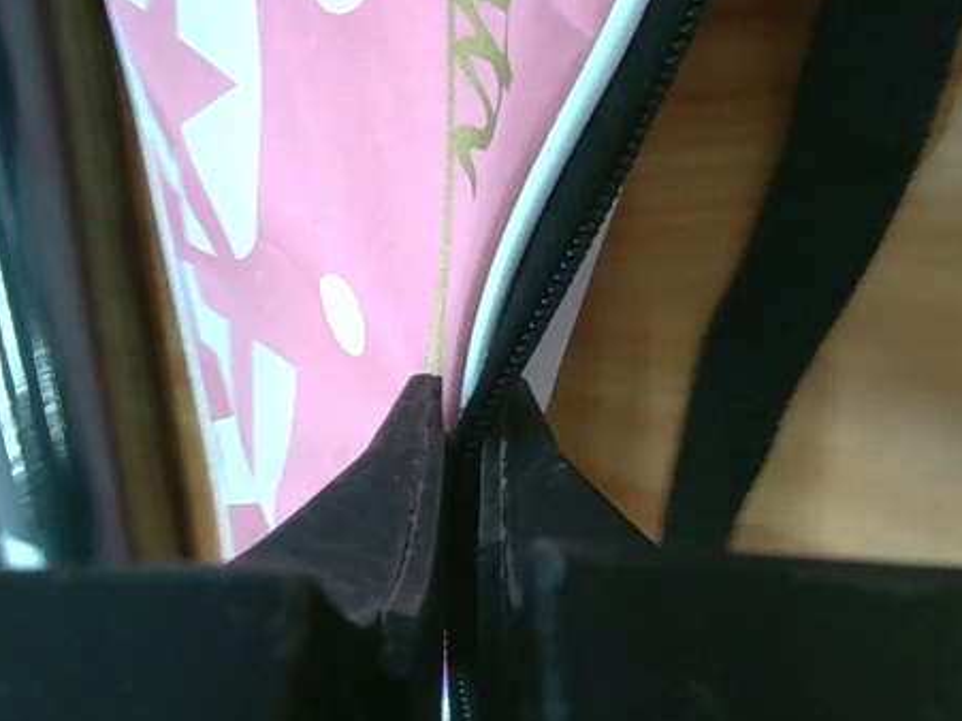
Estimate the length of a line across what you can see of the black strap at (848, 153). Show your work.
Actual span ≈ 1.9 cm
Opposite edges: (790, 133), (909, 175)
Apparent span = √((909 - 790)² + (175 - 133)²) = 126 px
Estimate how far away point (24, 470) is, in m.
0.323
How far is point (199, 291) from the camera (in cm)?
24.9
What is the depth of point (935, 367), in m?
0.137
